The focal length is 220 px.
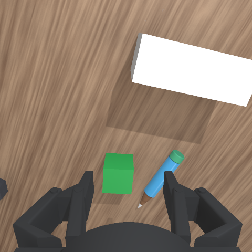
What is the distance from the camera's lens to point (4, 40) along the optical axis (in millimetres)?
231

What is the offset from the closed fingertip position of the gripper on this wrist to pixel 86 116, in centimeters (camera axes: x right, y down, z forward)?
(-5.0, -5.4, 10.0)

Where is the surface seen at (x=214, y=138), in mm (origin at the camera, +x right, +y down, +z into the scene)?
(115, 16, 278)

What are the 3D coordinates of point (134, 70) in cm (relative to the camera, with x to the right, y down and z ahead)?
(0.8, -4.7, 18.3)

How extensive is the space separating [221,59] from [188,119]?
0.328 feet

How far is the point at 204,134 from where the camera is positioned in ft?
0.905

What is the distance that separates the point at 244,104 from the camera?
19.5 cm

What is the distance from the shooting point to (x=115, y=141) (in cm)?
27.9

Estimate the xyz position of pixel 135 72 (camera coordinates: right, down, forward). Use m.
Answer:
(0.008, -0.045, 0.184)

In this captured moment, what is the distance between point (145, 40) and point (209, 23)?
0.316ft

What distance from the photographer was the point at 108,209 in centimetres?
32.5

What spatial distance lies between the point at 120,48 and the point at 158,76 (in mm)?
73

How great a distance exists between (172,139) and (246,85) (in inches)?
4.53

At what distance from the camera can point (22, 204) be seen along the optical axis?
320 millimetres

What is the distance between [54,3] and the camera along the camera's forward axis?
0.712ft

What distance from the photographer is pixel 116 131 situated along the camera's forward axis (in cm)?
27.3

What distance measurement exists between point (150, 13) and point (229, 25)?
0.084 meters

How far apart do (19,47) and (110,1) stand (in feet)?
0.351

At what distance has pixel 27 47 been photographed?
9.20 inches
